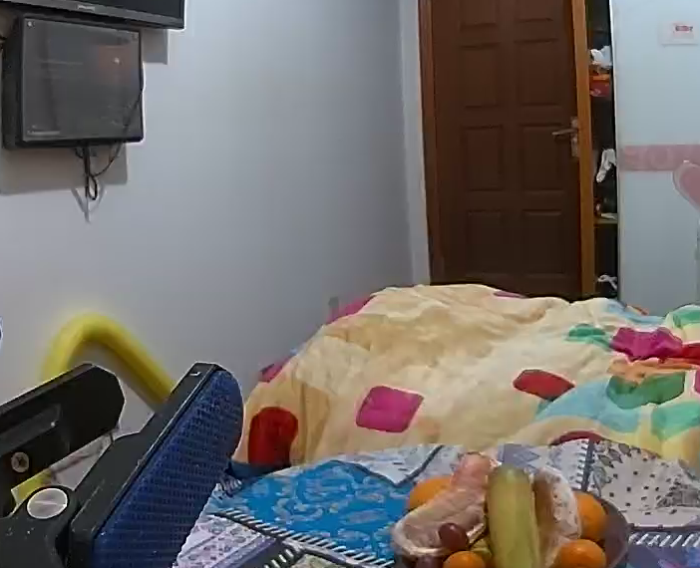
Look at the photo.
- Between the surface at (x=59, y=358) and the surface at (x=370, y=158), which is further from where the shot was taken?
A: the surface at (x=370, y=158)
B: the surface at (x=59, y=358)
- A: the surface at (x=370, y=158)
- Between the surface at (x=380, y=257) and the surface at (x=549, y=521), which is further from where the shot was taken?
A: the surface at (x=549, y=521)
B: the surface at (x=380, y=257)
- B: the surface at (x=380, y=257)
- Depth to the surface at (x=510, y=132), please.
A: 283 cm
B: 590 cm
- A: 283 cm
